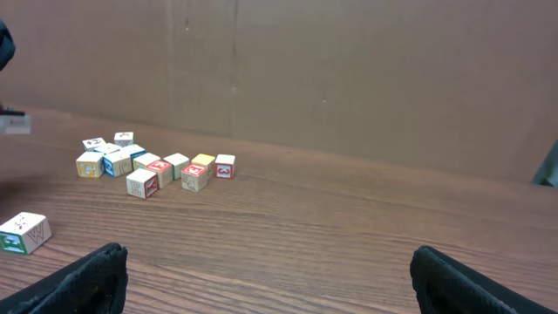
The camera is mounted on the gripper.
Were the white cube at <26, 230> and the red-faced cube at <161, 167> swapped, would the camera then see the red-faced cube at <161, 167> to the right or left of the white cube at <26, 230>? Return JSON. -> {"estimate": "left"}
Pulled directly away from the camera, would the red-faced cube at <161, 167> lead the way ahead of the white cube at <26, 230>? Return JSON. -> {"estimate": "yes"}
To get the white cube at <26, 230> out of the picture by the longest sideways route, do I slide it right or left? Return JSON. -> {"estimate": "right"}
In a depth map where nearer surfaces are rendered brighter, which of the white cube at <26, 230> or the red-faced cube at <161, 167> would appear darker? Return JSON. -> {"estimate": "the red-faced cube"}
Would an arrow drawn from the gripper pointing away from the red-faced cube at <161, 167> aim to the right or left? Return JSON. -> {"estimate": "right"}
